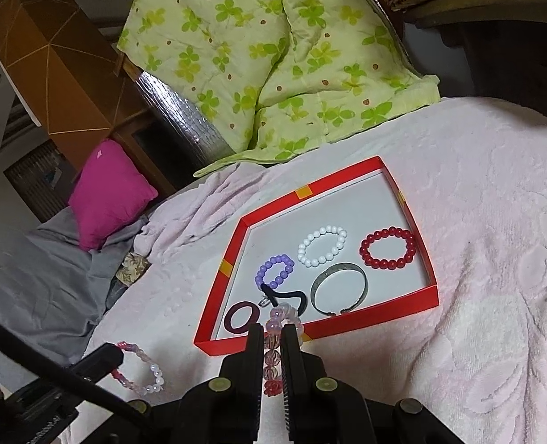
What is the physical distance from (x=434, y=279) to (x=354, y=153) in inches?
15.55

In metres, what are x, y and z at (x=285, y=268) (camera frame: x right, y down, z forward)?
(0.015, 0.058, 0.341)

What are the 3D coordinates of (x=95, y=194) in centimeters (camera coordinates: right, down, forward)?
(-67.5, -12.9, 88.8)

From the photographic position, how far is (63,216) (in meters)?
0.991

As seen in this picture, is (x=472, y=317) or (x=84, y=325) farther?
(x=84, y=325)

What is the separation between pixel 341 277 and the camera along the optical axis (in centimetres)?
28.5

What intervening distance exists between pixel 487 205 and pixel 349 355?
9.15 inches

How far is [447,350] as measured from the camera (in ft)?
0.528

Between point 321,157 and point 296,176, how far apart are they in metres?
0.079

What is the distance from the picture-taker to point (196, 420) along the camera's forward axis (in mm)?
54

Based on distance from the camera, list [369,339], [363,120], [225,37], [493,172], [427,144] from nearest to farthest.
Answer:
1. [369,339]
2. [493,172]
3. [427,144]
4. [363,120]
5. [225,37]

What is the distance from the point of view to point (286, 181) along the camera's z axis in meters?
0.624

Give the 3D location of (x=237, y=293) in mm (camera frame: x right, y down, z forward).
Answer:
(-50, 99, 368)

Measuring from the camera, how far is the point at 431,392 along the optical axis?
5.71 inches

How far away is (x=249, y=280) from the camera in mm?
380

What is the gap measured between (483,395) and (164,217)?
855mm

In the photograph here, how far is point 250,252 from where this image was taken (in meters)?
0.437

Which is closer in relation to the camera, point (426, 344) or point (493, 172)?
point (426, 344)

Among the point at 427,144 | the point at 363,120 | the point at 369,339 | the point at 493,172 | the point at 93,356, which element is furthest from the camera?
the point at 363,120

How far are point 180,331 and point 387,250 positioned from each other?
1.066ft

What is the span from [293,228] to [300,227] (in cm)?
1.5

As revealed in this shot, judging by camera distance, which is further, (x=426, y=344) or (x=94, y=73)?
(x=94, y=73)

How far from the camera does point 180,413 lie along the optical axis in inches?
2.20
